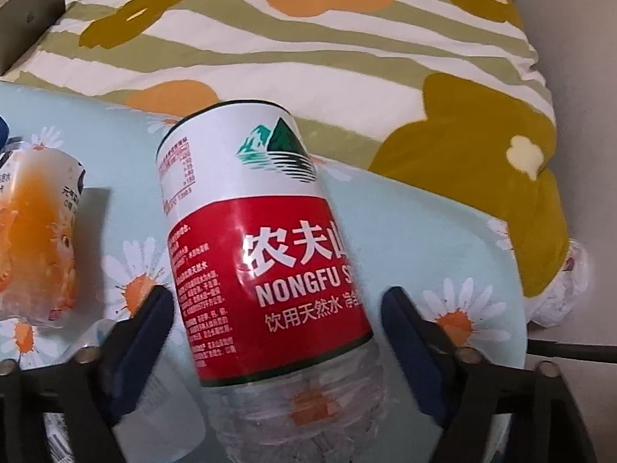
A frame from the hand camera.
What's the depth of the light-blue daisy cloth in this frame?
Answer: ~141 millimeters
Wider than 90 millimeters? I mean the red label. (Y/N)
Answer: N
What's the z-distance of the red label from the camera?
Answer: ~85 millimeters
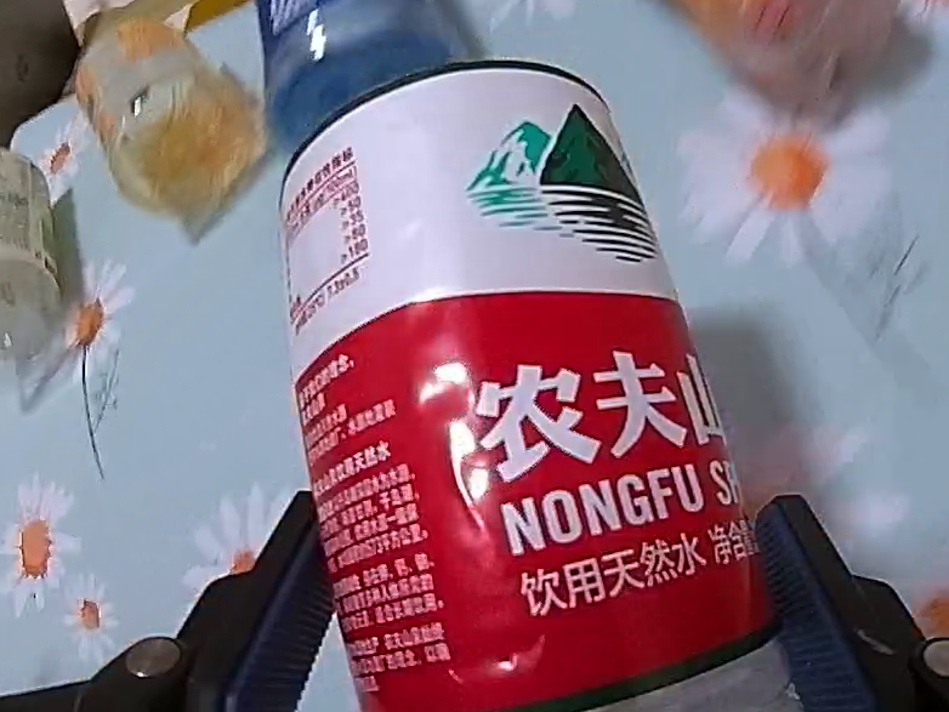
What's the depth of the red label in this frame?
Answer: ~86 millimeters
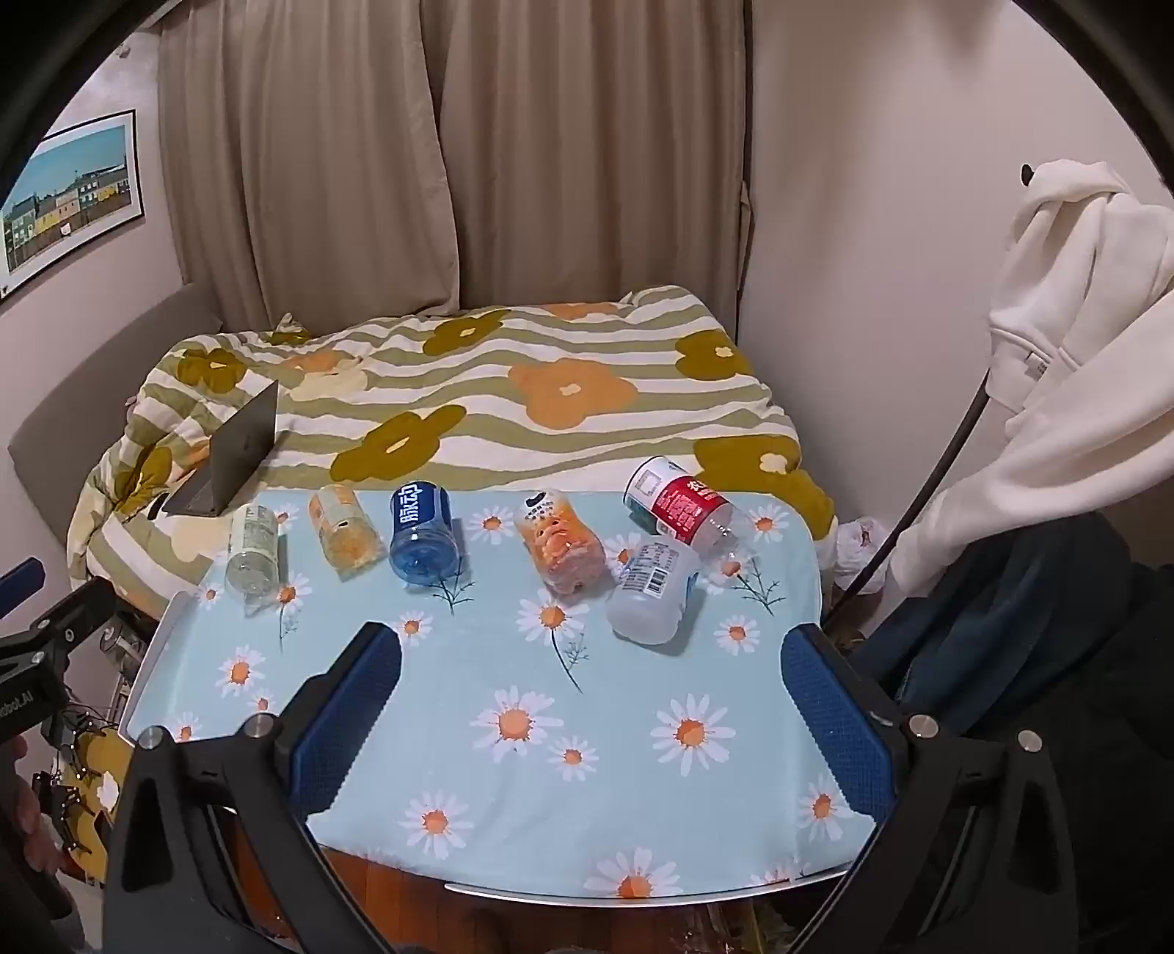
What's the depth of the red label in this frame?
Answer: ~406 millimeters
